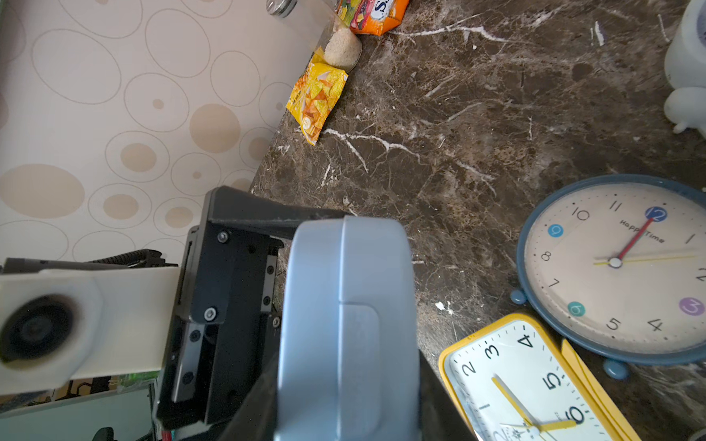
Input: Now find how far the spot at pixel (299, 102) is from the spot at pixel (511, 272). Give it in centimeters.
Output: From the spot at pixel (511, 272) to the spot at pixel (299, 102) it is 43.7 centimeters.
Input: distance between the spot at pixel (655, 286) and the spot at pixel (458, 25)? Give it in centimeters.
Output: Measured point to point, the spot at pixel (655, 286) and the spot at pixel (458, 25) are 33.4 centimeters apart.
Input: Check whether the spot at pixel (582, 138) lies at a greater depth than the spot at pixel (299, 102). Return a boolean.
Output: False
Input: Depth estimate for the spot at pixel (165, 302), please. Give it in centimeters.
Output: The spot at pixel (165, 302) has a depth from the camera of 13.5 centimeters.
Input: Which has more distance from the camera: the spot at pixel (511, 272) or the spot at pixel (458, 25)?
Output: Between the spot at pixel (458, 25) and the spot at pixel (511, 272), the one lying at greater depth is the spot at pixel (458, 25).
